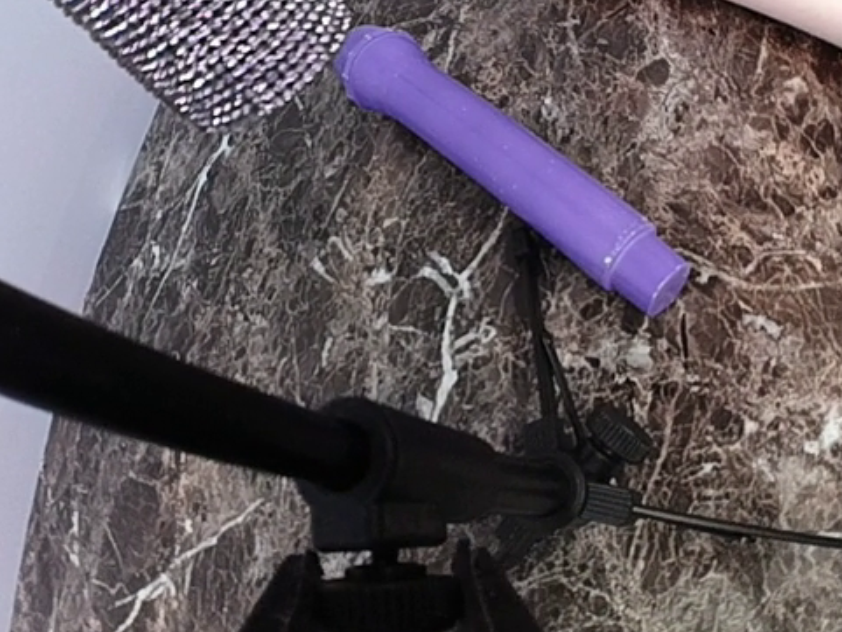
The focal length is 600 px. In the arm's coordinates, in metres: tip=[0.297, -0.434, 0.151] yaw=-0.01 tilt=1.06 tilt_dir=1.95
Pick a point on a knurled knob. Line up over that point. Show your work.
Knurled knob: pixel (389, 603)
Spot straight below the gripper: (596, 557)
Error right in the image ≈ 0.010 m (as if seen from straight overhead; perspective puts the point's pixel left of the landing spot)
Error up in the image ≈ -0.004 m
Image right, in the arm's axes = (cos(yaw), sin(yaw)) = (cos(-0.01), sin(-0.01)) = (1.000, -0.010)
Image up, in the arm's axes = (-sin(yaw), cos(yaw)) = (0.010, 1.000)
Move = error right × image right + error up × image up = 0.010 × (1.000, -0.010) + (-0.004) × (0.010, 1.000) = (0.010, -0.004) m
New position = tip + move = (0.297, -0.434) + (0.010, -0.004) = (0.307, -0.438) m
Distance to move = √(0.010² + (-0.004)²) = 0.011 m
Lined up before moving (within 0.02 m)? 0.011 < 0.02, so yes
